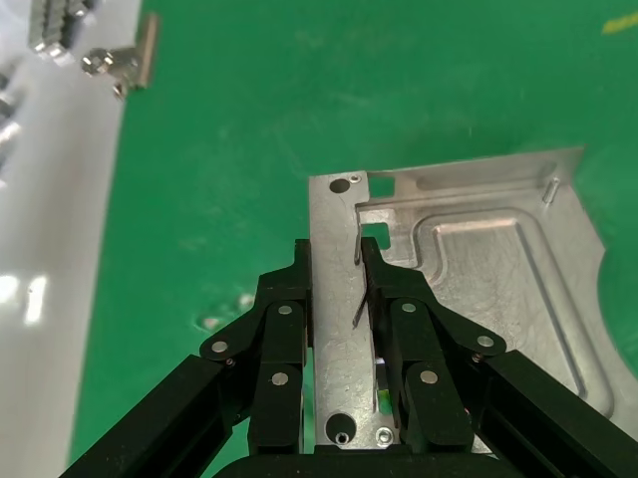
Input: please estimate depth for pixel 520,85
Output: Looks like 23.0 centimetres.
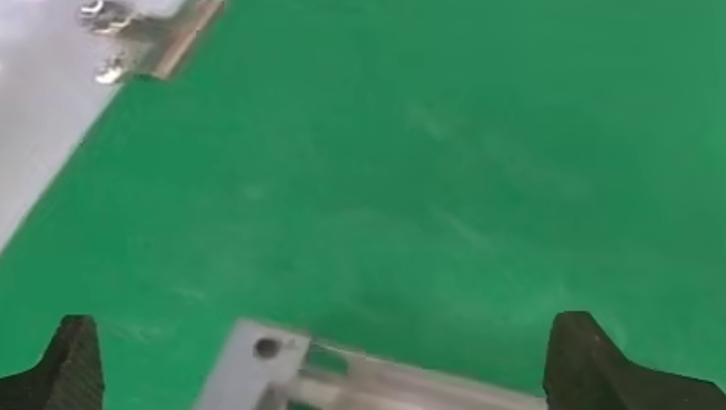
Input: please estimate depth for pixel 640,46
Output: Looks like 34.9 centimetres.
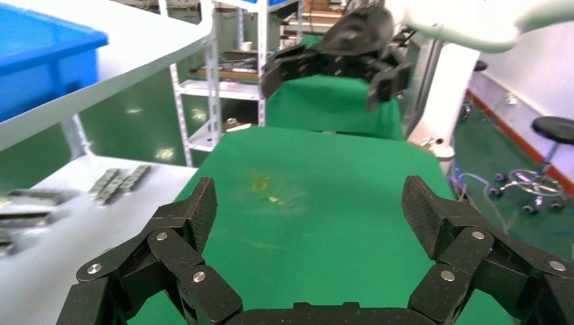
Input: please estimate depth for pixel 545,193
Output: Looks like 204.4 centimetres.
